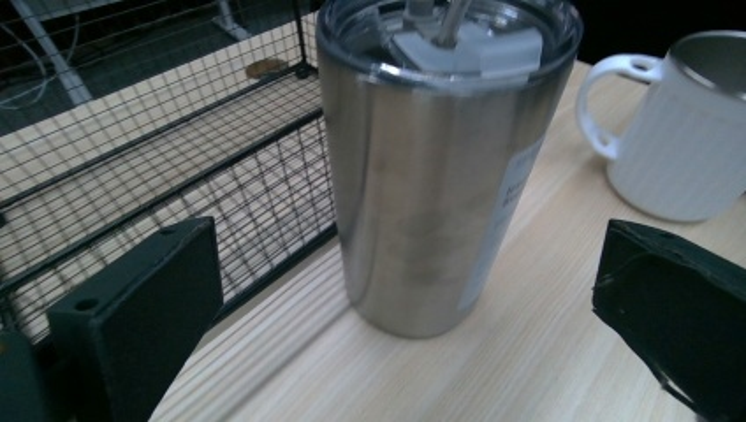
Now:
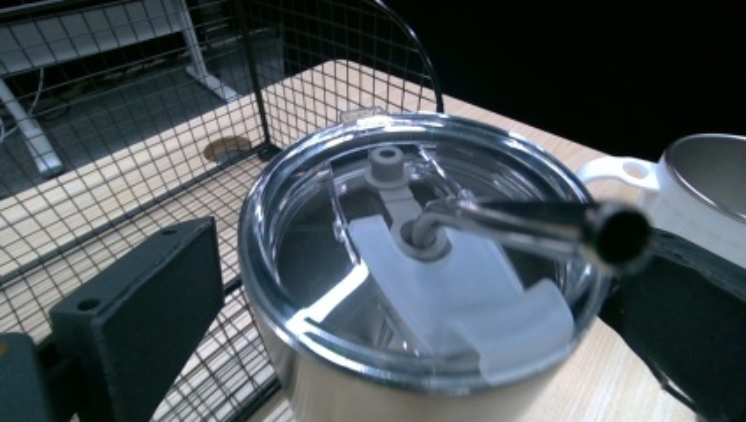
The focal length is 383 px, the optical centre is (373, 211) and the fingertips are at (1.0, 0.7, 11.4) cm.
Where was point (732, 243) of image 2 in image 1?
[719, 118]
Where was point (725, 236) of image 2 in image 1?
[713, 113]
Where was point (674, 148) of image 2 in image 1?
[679, 44]
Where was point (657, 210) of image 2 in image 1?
[656, 97]
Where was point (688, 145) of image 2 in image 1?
[693, 42]
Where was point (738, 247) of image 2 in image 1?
[723, 122]
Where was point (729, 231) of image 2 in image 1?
[717, 107]
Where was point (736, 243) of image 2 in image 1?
[722, 118]
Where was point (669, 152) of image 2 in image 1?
[674, 47]
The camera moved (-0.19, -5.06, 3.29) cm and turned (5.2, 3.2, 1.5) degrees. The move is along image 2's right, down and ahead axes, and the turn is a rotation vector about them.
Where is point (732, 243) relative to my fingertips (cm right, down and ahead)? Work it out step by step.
Same point in image 1: (719, 118)
Lens distortion: small
Without the rotation = (719, 118) rotated by (-5.2, -3.2, -1.5) degrees = (674, 149)
Parallax in y = 149 - 243 = -94 px
Pixels from centre = 149 - 211 = -62 px
Depth = (focal length * move down - pixels from centre * move ahead) / parallax = (383 * (-5.06) - (-62) * 3.29) / (-94) = (-1937.98 - (-203.98)) / (-94) = -1734 / (-94) = 18.4 cm
Right of the camera ≈ 17.4 cm
Down from the camera ≈ 1.6 cm
Offset = (right, down, depth) - fingertips = (17.4, 1.6, 18.4) - (1.0, 0.7, 11.4) = (16.4, 0.9, 7.0) cm
Between the fingers? no
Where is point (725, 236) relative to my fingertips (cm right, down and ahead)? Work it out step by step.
Same point in image 1: (713, 113)
Lens distortion: small
Without the rotation = (713, 113) rotated by (-5.2, -3.2, -1.5) degrees = (669, 145)
Parallax in y = 145 - 236 = -91 px
Pixels from centre = 145 - 211 = -66 px
Depth = (focal length * move down - pixels from centre * move ahead) / parallax = (383 * (-5.06) - (-66) * 3.29) / (-91) = (-1937.98 - (-217.14)) / (-91) = -1720.84 / (-91) = 18.9 cm
Right of the camera ≈ 17.6 cm
Down from the camera ≈ 1.3 cm
Offset = (right, down, depth) - fingertips = (17.6, 1.3, 18.9) - (1.0, 0.7, 11.4) = (16.6, 0.6, 7.5) cm
Between the fingers? no
